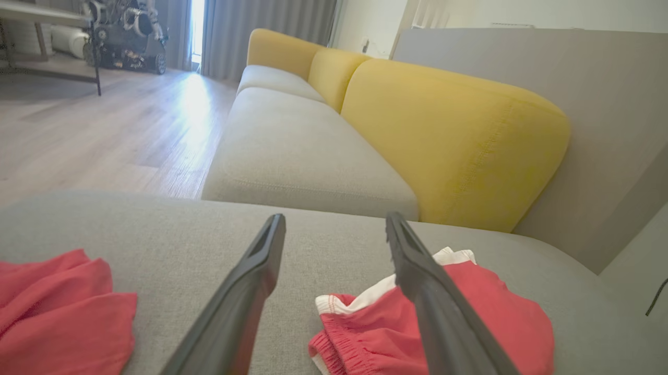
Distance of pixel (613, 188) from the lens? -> Close to 593 mm.
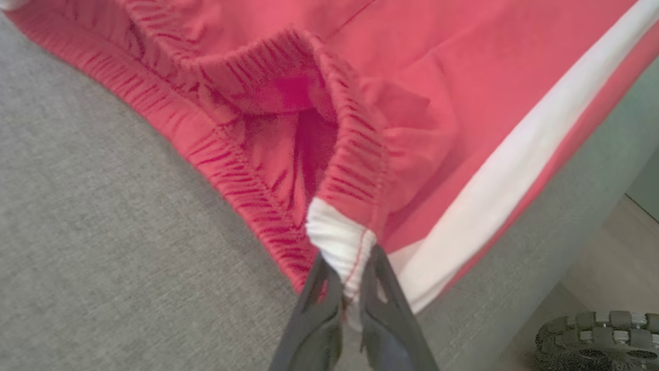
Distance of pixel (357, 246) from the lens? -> Close to 90 mm.
